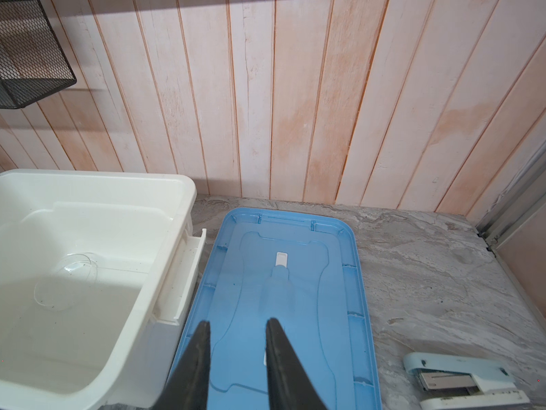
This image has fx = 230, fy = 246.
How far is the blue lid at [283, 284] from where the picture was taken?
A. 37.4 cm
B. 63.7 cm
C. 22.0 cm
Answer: A
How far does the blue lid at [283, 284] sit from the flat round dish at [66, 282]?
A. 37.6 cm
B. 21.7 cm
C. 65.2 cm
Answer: A
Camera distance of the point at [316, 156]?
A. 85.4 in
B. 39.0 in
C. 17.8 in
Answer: C
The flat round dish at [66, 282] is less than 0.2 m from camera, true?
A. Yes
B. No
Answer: B
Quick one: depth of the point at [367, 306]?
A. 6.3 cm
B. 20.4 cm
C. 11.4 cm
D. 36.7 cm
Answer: D
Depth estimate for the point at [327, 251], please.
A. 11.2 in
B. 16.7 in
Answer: B
